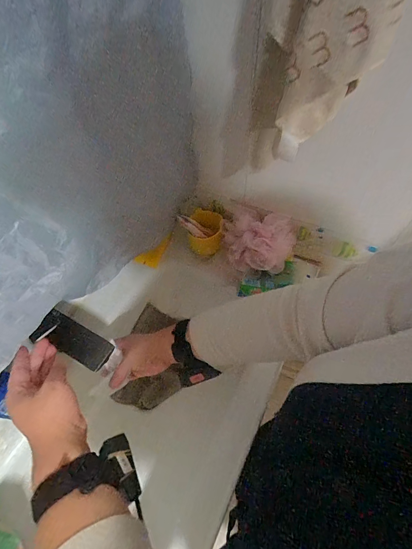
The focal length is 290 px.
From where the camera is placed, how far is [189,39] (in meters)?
0.40

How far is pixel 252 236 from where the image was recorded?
0.58 meters

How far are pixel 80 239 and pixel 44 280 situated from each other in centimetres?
7.3

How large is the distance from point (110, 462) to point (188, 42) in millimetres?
542

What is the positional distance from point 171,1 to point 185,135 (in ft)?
0.69

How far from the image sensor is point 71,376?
25.11 inches

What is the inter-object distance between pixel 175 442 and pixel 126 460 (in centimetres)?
31.0

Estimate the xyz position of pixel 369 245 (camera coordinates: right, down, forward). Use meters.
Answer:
(0.315, -0.055, 0.556)

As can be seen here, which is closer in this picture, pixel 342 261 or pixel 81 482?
pixel 81 482

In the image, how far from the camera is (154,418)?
631 millimetres

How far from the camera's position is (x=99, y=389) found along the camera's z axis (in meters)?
0.64

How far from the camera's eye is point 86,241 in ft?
1.34

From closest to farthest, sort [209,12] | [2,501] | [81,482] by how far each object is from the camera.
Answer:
[81,482] < [209,12] < [2,501]

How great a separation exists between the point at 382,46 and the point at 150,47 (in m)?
0.33

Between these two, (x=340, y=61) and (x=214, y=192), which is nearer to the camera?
(x=340, y=61)

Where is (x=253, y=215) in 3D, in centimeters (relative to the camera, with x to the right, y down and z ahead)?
(9.7, -12.1, 59.1)

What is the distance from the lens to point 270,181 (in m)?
0.51

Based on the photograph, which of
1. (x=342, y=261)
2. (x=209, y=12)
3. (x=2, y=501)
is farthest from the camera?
(x=342, y=261)

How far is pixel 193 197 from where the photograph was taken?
0.66 meters

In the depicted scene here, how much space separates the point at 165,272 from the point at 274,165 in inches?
13.78

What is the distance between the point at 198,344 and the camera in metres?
0.44

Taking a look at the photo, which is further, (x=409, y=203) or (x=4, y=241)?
(x=409, y=203)

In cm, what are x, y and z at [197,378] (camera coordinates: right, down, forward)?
(-1.3, 16.6, 46.4)
